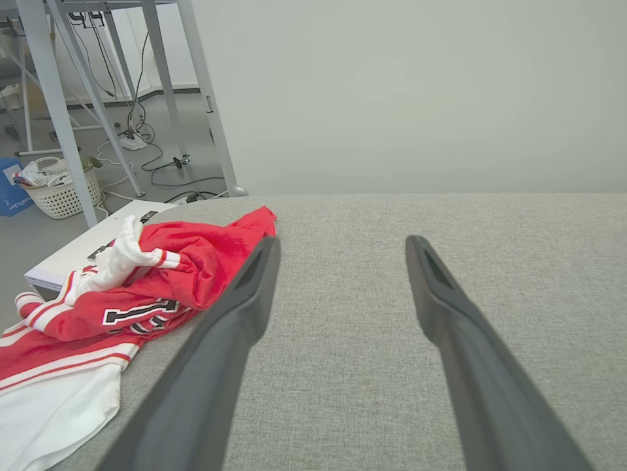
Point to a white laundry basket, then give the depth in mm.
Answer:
(64, 195), 1176 mm

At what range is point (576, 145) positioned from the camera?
55.8cm

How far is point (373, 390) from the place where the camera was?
22.6cm

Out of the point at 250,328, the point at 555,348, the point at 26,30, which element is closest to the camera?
the point at 250,328

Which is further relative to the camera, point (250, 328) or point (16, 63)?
point (16, 63)

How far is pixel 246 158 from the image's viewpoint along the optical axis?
0.721 meters

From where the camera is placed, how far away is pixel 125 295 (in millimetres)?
267

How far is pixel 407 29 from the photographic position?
506mm

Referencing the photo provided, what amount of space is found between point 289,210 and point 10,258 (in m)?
1.150

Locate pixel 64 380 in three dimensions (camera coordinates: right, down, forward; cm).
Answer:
(-19.8, 11.5, 25.7)

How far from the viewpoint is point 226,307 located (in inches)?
3.07

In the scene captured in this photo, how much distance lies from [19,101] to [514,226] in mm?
2736

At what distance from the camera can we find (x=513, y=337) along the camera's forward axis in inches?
9.48

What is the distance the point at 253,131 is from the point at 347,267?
0.466 m

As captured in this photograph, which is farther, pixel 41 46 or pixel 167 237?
pixel 41 46

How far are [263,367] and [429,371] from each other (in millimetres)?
124

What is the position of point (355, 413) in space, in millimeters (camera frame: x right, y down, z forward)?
(29, 120, 216)

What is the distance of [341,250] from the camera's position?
0.347m
